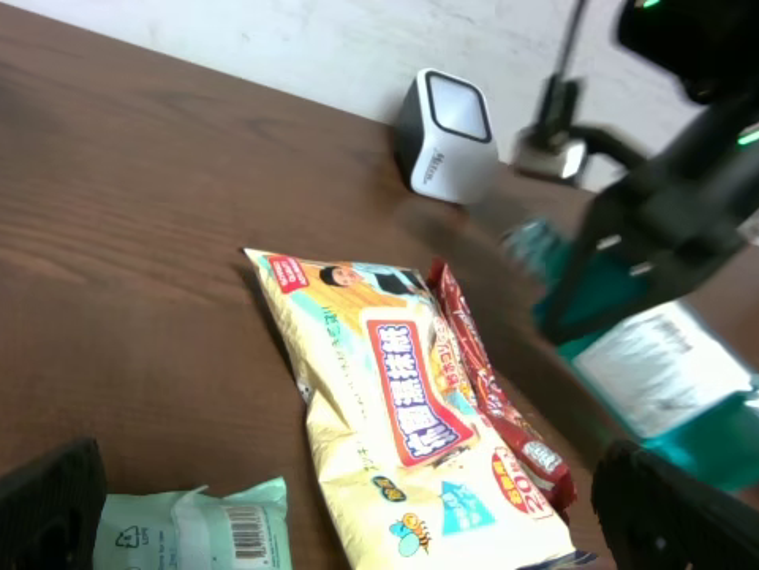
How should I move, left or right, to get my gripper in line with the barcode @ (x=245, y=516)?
Left
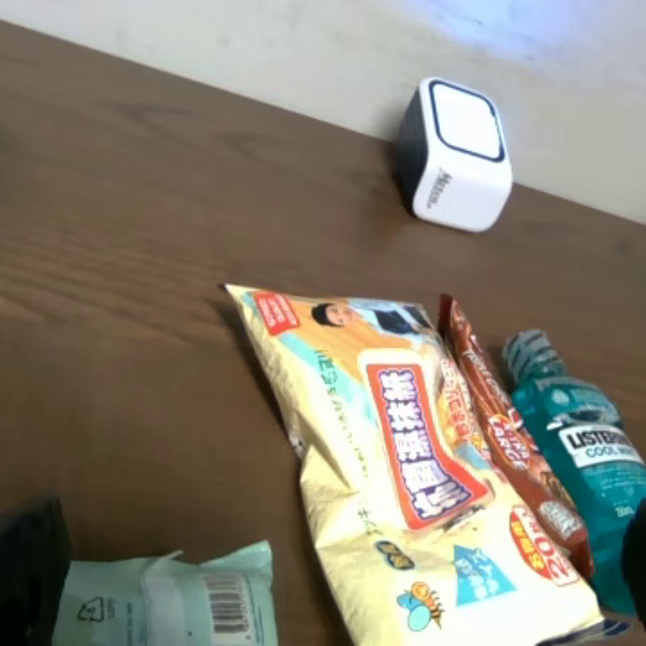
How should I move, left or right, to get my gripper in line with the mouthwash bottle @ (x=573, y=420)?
Right
